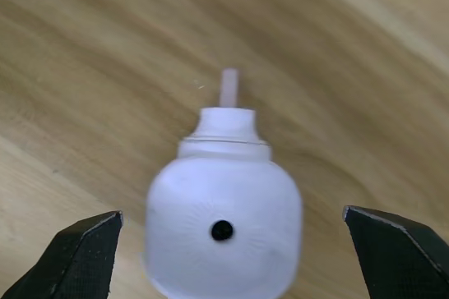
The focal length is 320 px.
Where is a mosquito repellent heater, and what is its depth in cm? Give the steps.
Location: (223, 232)
Opposite edges: (151, 185), (297, 192)
Size in pixels = sqrt((297 - 151)^2 + (192 - 185)^2) = 146 px
True size ≈ 5.0 cm
Distance = focal length * true size / size in pixels = 320 * 5.0 / 146 = 11.0 cm
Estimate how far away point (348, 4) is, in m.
0.144
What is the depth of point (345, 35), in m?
0.146
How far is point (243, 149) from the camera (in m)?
0.111
